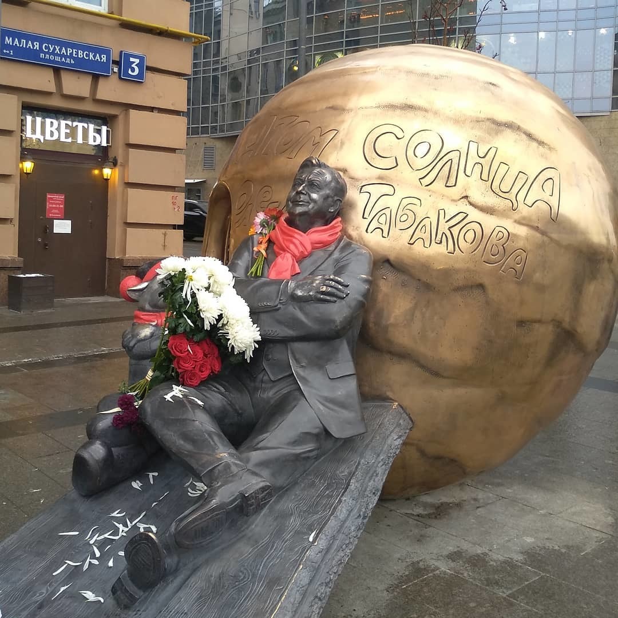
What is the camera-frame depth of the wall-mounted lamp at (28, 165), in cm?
1252.3
